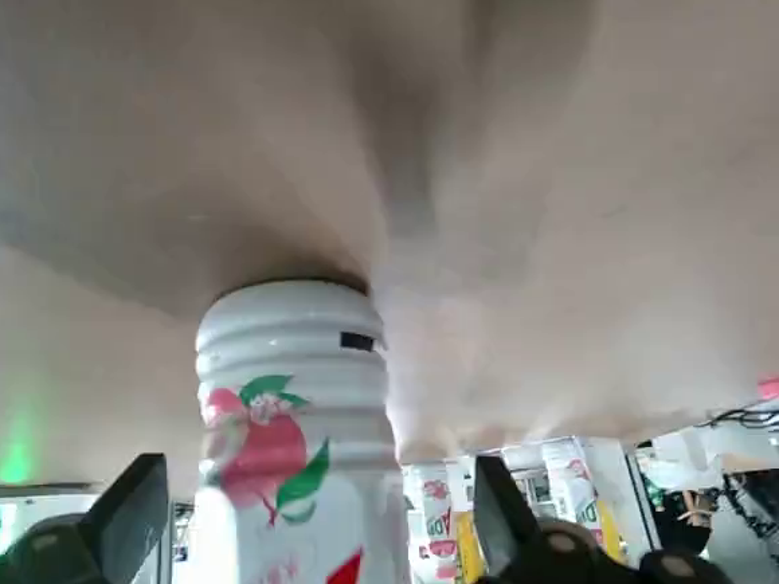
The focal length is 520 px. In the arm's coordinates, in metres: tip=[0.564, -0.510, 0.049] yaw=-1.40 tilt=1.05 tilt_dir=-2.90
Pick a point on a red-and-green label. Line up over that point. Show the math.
Red-and-green label: pixel (280, 435)
Where the gripper would land: (308, 295)
Offset right in the picture ≈ -0.010 m
Offset up in the picture ≈ 0.017 m (as if seen from straight overhead; perspective puts the point's pixel below the landing spot)
Picture right, in the arm's axes = (cos(yaw), sin(yaw)) = (cos(-1.40), sin(-1.40)) = (0.170, -0.985)
Picture up, in the arm's axes = (-sin(yaw), cos(yaw)) = (0.985, 0.170)
Move = offset right · picture right + offset up · picture up = -0.010 · (0.170, -0.985) + 0.017 · (0.985, 0.170) = (0.015, 0.013) m
Goal = tip + move = (0.564, -0.510) + (0.015, 0.013) = (0.579, -0.497) m
Length of the move = √(0.015² + 0.013²) = 0.01985 m
Lined up already (within 0.02 m)? 0.01985 < 0.02, so yes
